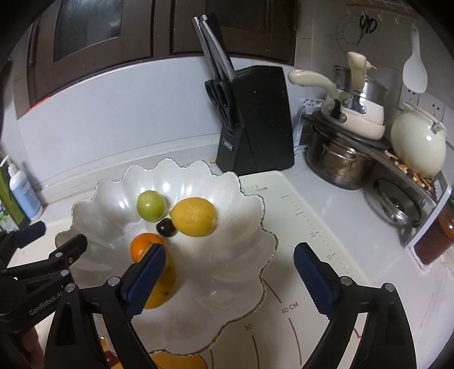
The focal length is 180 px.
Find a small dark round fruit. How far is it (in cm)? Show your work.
Position in the image: (166, 228)
Opposite edges: (161, 220), (170, 237)
Apparent size = √((170 − 161)² + (237 − 220)²) = 19 px
True size ≈ 2.7 cm
Depth = focal length × true size / apparent size = 180 × 2.7 / 19 = 25.6 cm
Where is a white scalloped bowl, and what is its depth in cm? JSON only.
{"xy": [220, 268], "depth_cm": 20.6}
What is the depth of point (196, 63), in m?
0.278
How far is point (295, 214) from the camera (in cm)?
29.6
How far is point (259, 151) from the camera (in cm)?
33.4
